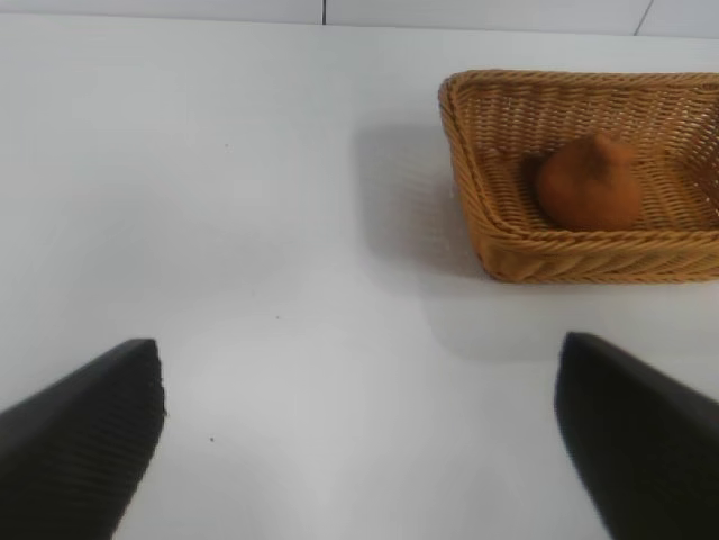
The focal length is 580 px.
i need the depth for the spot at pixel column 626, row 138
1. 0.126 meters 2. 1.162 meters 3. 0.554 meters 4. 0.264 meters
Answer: 3.
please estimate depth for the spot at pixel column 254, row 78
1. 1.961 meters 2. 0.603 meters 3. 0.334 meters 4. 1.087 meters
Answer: 2.
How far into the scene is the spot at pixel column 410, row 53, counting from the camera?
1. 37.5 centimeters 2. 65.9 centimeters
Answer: 2.
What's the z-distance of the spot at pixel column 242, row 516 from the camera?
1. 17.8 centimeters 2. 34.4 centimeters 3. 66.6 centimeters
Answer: 2.
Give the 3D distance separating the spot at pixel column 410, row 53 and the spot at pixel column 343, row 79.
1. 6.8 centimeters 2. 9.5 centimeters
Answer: 2.
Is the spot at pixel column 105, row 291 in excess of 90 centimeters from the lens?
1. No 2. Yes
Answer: 1.
